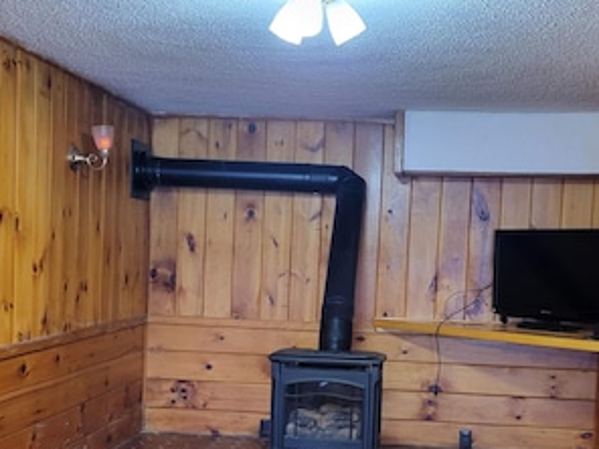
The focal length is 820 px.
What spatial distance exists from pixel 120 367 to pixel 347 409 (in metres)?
1.26

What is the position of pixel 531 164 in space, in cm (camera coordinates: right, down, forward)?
(119, -30, 416)

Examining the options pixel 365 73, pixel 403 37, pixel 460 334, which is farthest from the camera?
pixel 460 334

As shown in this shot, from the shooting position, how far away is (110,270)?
13.6 ft

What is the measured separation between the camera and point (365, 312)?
4.53 meters

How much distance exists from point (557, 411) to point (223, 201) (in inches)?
86.2

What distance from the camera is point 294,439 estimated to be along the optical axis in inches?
144

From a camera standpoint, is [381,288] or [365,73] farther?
[381,288]

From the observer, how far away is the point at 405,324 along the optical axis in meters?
4.27

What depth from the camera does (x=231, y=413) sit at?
4.58 metres

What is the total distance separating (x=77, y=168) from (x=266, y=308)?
1.36m

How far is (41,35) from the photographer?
10.0 ft

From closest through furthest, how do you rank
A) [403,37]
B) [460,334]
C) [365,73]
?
[403,37] → [365,73] → [460,334]

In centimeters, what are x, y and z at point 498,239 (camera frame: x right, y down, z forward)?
(106, 8, 429)

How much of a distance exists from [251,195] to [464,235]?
121 centimetres

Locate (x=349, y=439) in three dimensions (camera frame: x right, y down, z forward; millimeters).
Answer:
(228, 986, 3659)

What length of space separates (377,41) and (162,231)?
2.19 meters

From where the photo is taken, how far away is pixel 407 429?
4.47m

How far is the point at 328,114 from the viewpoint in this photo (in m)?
4.42

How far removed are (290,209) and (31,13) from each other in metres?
2.11

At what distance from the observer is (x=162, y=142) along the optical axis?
15.5 ft

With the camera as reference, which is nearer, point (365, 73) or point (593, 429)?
point (365, 73)
